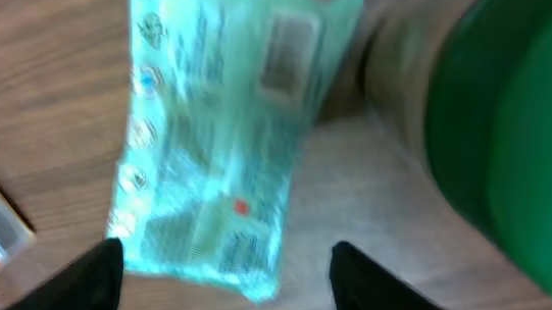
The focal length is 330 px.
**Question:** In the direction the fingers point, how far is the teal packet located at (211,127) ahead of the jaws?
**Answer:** Estimated 4.8 cm.

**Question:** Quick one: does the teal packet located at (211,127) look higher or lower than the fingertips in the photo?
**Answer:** The teal packet located at (211,127) is higher in the photo.

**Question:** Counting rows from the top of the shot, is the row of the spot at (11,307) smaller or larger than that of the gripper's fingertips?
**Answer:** The row number is larger for the spot at (11,307).

